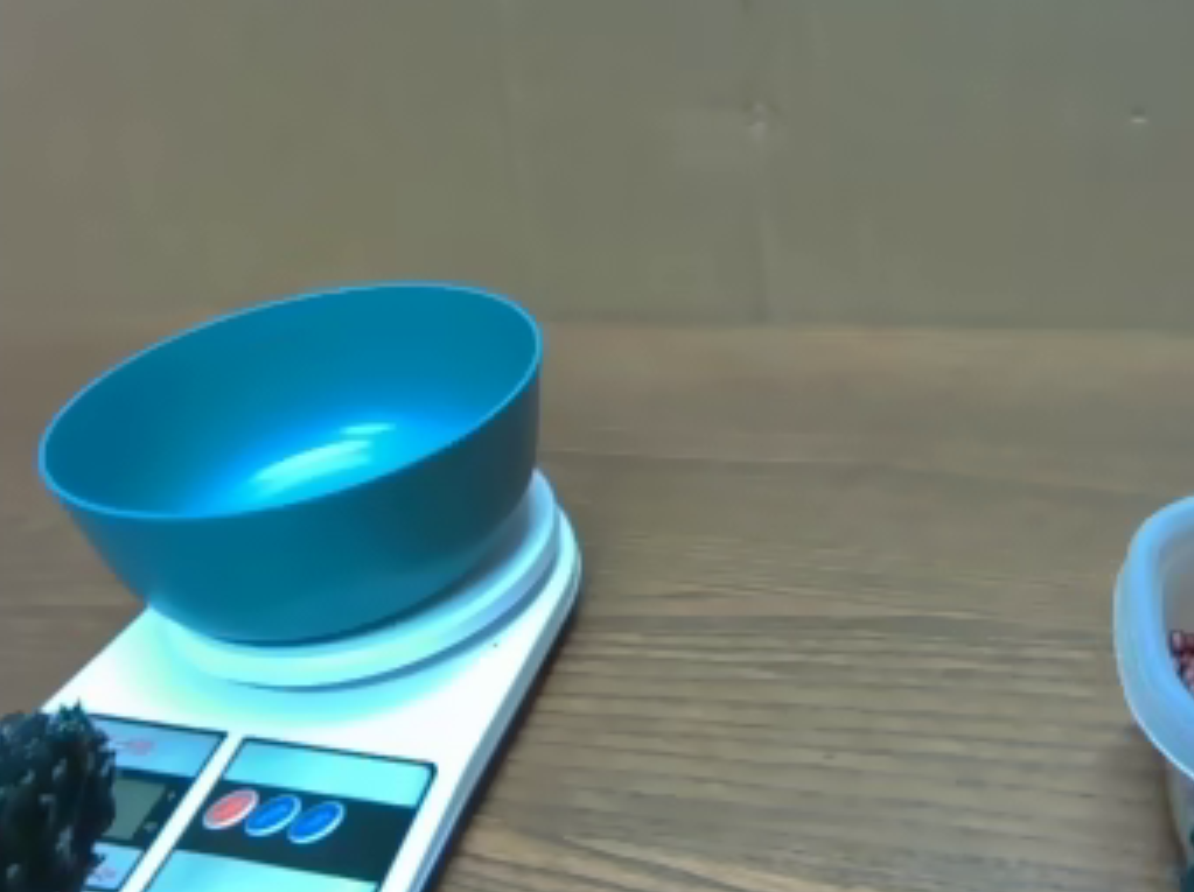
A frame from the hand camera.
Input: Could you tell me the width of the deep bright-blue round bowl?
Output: 0.139m.
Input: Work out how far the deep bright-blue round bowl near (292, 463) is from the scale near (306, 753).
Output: 0.144m.
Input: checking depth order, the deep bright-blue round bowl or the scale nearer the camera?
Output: The scale.
